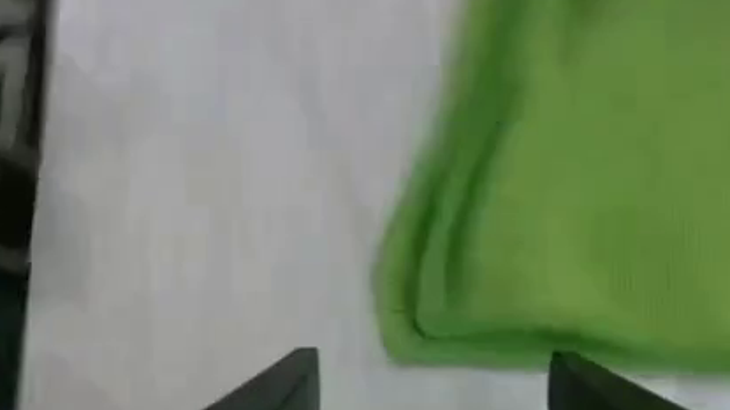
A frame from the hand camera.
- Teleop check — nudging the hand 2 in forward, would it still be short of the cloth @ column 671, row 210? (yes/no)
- Yes
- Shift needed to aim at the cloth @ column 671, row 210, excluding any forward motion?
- Needs 3.0 in to the right and 0.5 in up to point at the cloth @ column 671, row 210.
